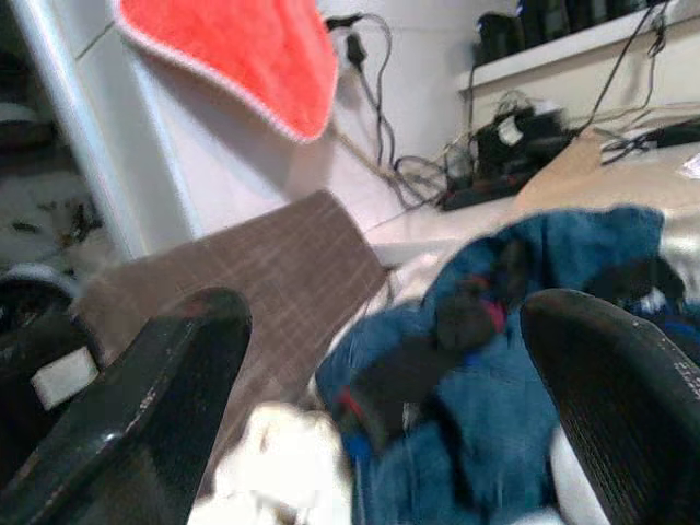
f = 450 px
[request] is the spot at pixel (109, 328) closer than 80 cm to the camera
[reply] yes
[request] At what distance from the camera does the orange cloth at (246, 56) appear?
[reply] 55.4 cm
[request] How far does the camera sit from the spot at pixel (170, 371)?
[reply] 6.5 cm
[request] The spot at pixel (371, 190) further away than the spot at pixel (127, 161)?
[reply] yes
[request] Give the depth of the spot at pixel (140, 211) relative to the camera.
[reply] 66.3 cm
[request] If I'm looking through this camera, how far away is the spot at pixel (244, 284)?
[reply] 45.8 cm
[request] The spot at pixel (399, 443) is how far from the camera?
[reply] 28.0 cm
